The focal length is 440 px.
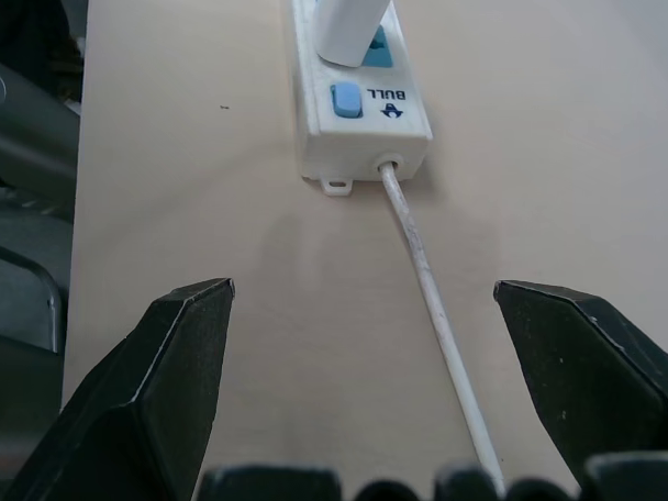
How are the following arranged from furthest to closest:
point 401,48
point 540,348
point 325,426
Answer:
point 401,48, point 325,426, point 540,348

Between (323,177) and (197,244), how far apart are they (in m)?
0.062

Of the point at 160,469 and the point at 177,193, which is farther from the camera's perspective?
the point at 177,193

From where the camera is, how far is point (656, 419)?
5.8 cm

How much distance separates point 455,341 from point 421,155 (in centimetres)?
7.9

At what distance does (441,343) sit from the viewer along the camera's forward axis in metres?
0.169

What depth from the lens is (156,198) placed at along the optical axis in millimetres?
178

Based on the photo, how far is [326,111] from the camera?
0.175m

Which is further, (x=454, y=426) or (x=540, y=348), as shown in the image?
(x=454, y=426)

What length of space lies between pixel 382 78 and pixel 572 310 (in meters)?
0.146

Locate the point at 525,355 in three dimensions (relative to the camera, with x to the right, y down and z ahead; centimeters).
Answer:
(4.0, 2.2, 9.0)

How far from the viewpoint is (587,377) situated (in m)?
0.070

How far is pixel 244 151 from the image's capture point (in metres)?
0.199

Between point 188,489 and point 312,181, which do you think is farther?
point 312,181

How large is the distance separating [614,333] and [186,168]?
0.554ft

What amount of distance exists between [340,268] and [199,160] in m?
0.078

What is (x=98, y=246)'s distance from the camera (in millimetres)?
163

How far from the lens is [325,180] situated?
0.194 m

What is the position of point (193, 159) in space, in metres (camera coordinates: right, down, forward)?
(-0.062, -0.040, 0.190)

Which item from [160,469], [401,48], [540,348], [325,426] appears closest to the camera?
[160,469]

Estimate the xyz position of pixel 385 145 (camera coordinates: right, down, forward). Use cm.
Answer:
(2.1, -4.4, 18.1)

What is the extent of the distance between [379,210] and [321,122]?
5.0 centimetres

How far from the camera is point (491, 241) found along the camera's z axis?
0.659ft
